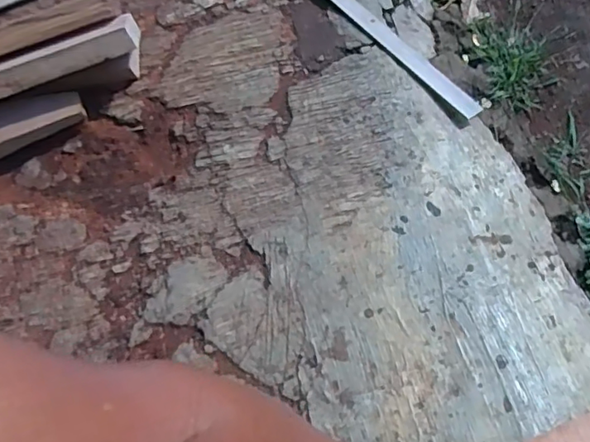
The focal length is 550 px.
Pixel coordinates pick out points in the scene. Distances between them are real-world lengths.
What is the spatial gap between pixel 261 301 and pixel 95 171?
30.4 centimetres

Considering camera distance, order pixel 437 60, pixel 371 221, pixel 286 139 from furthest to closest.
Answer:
1. pixel 437 60
2. pixel 286 139
3. pixel 371 221

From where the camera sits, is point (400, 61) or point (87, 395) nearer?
point (87, 395)

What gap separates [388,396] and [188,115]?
440mm

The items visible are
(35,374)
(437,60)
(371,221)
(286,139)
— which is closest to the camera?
(35,374)

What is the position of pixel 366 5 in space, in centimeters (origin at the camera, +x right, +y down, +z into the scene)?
(11.1, -33.3, 80.6)

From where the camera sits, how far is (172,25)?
2.728 ft

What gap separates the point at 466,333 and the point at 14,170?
610 mm

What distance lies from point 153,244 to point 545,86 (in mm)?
613

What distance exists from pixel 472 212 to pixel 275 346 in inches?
10.58

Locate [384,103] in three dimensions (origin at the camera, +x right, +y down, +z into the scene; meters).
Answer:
(0.119, -0.156, 0.699)

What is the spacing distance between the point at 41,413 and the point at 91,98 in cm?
65.9

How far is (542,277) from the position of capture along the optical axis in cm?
60.3

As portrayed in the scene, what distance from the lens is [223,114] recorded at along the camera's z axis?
28.88 inches

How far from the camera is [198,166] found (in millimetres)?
710

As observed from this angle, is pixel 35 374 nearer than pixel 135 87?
Yes

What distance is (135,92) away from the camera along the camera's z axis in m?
0.780

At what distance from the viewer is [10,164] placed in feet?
2.534

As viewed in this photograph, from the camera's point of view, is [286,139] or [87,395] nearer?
[87,395]

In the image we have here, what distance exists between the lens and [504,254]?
604 millimetres

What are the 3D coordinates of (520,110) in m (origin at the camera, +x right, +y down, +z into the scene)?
(0.344, -0.169, 0.776)

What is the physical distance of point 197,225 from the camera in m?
0.675

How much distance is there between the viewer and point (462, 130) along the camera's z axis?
0.691m
